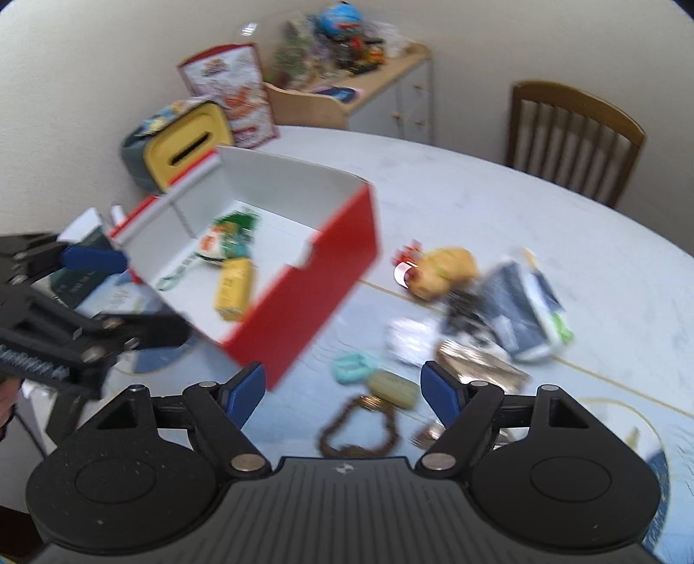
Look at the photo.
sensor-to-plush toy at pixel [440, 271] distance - 31.3 centimetres
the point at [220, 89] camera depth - 50.0 centimetres
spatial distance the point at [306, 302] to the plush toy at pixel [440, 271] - 13.5 centimetres
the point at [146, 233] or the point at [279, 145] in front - the point at [146, 233]
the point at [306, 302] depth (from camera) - 29.7 centimetres
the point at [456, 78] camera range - 87.3 centimetres
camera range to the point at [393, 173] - 48.6 centimetres
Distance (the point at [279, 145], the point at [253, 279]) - 34.5 centimetres
